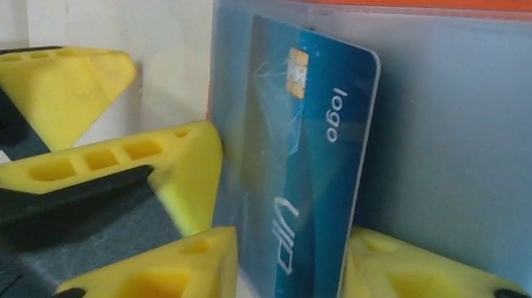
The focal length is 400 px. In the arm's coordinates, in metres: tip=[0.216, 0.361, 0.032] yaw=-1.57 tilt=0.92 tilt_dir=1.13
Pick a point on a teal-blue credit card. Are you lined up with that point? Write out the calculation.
Teal-blue credit card: pixel (311, 185)
Spot straight below the gripper: (290, 245)
Error right in the image ≈ 0.006 m
Error up in the image ≈ 0.016 m
Image right, in the arm's axes = (cos(yaw), sin(yaw)) = (cos(-1.57), sin(-1.57)) = (0.001, -1.000)
Image up, in the arm's axes = (-sin(yaw), cos(yaw)) = (1.000, 0.001)
Move = error right × image right + error up × image up = 0.006 × (0.001, -1.000) + 0.016 × (1.000, 0.001) = (0.016, -0.006) m
New position = tip + move = (0.216, 0.361) + (0.016, -0.006) = (0.232, 0.355) m
Distance to move = √(0.016² + (-0.006)²) = 0.017 m
Lined up (within 0.02 m)? 0.017 < 0.02, so yes
